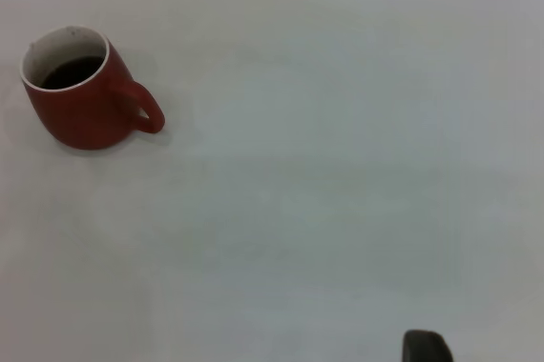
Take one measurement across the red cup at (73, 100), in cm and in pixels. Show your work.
Real size: about 9.4 cm
Opposite edges: (42, 122), (125, 67)
Size in pixels = sqrt((125 - 42)^2 + (122 - 67)^2) = 100 px
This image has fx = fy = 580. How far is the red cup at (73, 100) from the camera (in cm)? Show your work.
Depth = focal length * real size / size in pixels = 580 * 9.4 / 100 = 54.5 cm
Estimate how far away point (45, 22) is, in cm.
66.2
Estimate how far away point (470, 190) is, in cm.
54.8
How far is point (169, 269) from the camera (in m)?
0.517
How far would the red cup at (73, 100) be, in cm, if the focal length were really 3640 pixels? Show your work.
Depth = focal length * real size / size in pixels = 3640 * 9.4 / 100 = 342.2 cm
